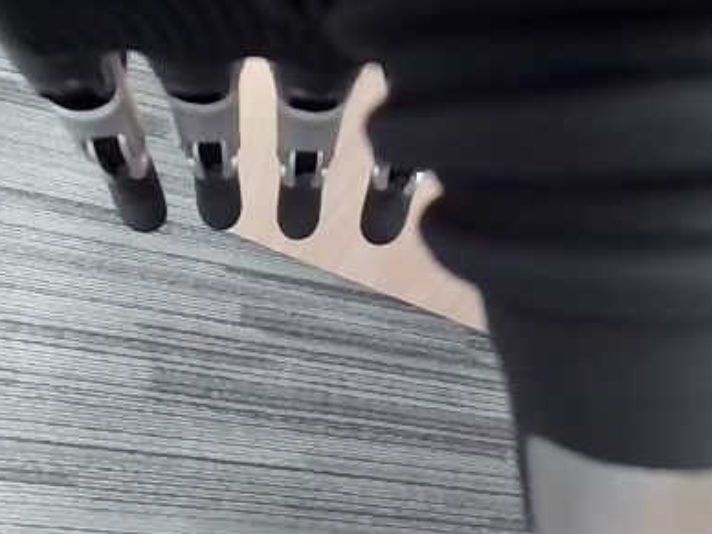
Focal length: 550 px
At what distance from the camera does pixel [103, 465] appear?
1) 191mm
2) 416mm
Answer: 2) 416mm
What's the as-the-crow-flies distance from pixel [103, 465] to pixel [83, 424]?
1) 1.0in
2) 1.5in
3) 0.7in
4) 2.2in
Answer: 2) 1.5in
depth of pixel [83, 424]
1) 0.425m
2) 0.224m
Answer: 1) 0.425m
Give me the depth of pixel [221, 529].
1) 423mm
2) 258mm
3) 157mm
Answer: 1) 423mm
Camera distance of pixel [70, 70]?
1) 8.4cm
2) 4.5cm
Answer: 1) 8.4cm
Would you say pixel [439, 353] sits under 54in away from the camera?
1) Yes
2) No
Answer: 1) Yes
